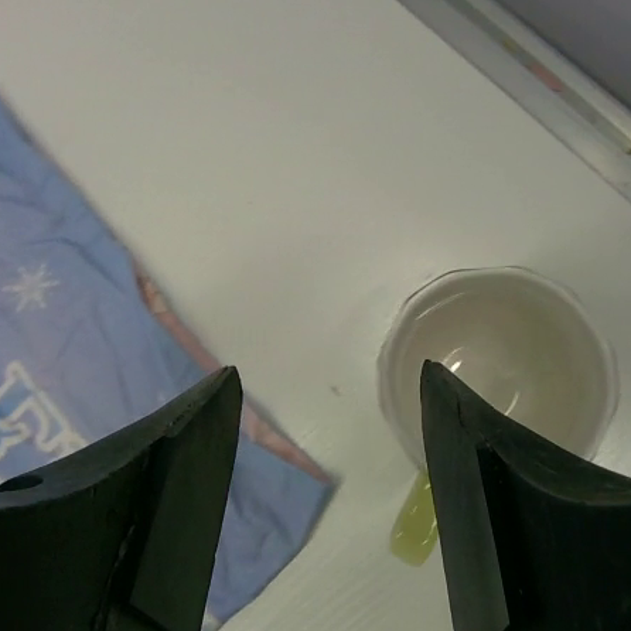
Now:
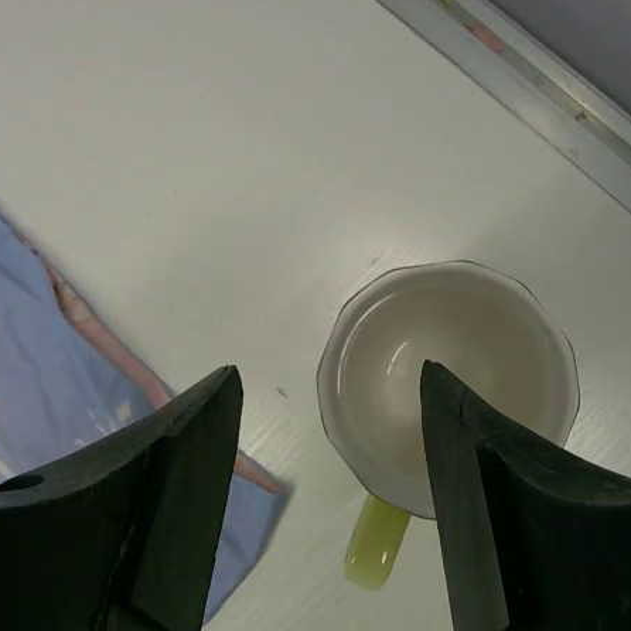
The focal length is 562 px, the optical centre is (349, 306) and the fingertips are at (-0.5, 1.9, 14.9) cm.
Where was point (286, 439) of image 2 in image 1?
[337, 434]
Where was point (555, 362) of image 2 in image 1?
[595, 365]
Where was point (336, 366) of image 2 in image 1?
[393, 363]
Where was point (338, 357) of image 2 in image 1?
[396, 354]
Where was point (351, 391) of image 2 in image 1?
[407, 388]
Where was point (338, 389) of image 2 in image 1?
[396, 385]
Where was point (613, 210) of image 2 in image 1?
out of view
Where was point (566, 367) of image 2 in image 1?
[607, 374]
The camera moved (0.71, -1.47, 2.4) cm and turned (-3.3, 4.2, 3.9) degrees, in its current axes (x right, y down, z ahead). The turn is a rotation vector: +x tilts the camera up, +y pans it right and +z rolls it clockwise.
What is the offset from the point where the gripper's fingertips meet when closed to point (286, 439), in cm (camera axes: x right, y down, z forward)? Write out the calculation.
Same point in image 1: (337, 434)
Lens distortion: small
With the camera's turn undone = (337, 434) rotated by (3.3, -4.2, -3.9) degrees = (304, 403)
Parallax in y = 403 − 439 = -36 px
Pixels from centre = 403 − 306 = 97 px
Depth = (focal length × move down − pixels from centre × move ahead) / parallax = (562 × (-1.47) − 97 × 2.4) / (-36) = (-826.14 − 232.8) / (-36) = -1058.94 / (-36) = 29.4 cm
Right of the camera = (x − centre x) × depth / focal length = (286 − 349) × 29.4 / 562 = -3.3 cm
Down from the camera = (y − centre y) × depth / focal length = (439 − 306) × 29.4 / 562 = 7.0 cm
Offset = (right, down, depth) − fingertips = (-3.3, 7.0, 29.4) − (-0.5, 1.9, 14.9) = (-2.8, 5.1, 14.5) cm
Between the fingers? no
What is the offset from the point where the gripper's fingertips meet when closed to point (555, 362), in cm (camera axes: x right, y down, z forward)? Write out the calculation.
Same point in image 1: (595, 365)
Lens distortion: small
With the camera's turn undone = (595, 365) rotated by (3.3, -4.2, -3.9) degrees = (549, 316)
Parallax in y = 316 − 362 = -46 px
Pixels from centre = 316 − 306 = 10 px
Depth = (focal length × move down − pixels from centre × move ahead) / parallax = (562 × (-1.47) − 10 × 2.4) / (-46) = (-826.14 − 24) / (-46) = -850.14 / (-46) = 18.5 cm
Right of the camera = (x − centre x) × depth / focal length = (555 − 349) × 18.5 / 562 = 6.8 cm
Down from the camera = (y − centre y) × depth / focal length = (362 − 306) × 18.5 / 562 = 1.8 cm
Offset = (right, down, depth) − fingertips = (6.8, 1.8, 18.5) − (-0.5, 1.9, 14.9) = (7.3, -0.1, 3.6) cm
Between the fingers? no
